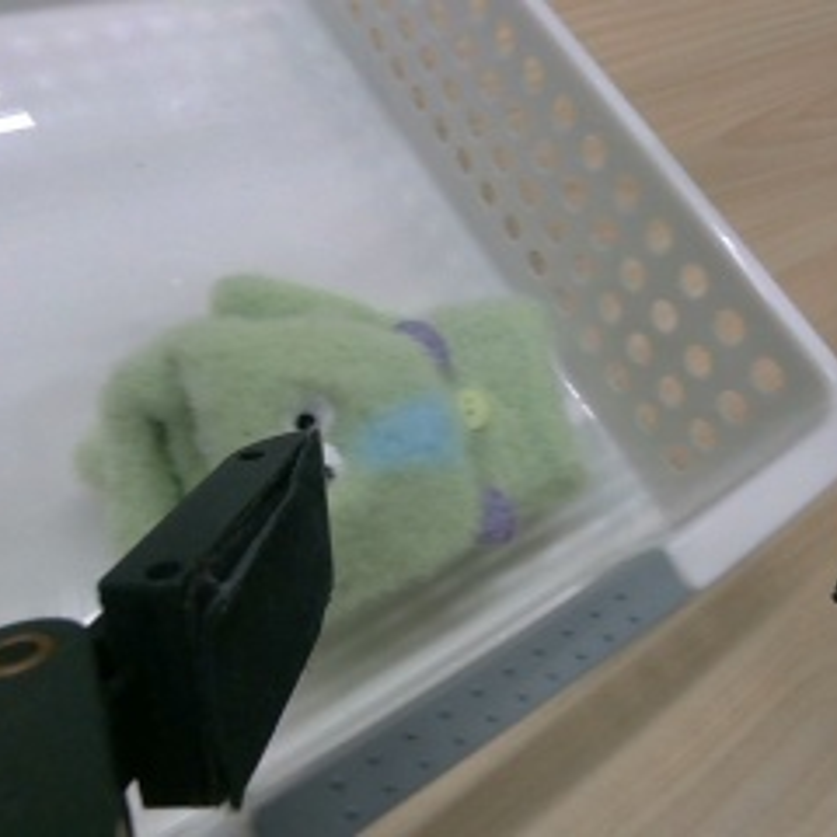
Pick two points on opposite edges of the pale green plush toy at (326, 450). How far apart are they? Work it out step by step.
Physical size ≈ 11.2 cm
Edges: (98, 429), (581, 474)
Size in the image = √((581 - 98)² + (474 - 429)²) = 485 px
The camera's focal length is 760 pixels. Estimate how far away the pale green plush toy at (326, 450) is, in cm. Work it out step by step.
Distance = focal length × physical size / size in the image = 760 × 11.2 / 485 = 17.6 cm
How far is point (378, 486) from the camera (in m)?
0.164
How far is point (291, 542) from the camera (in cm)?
8.0
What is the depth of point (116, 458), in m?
0.155
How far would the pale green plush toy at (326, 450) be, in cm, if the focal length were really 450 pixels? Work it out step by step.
Distance = focal length × physical size / size in the image = 450 × 11.2 / 485 = 10.4 cm
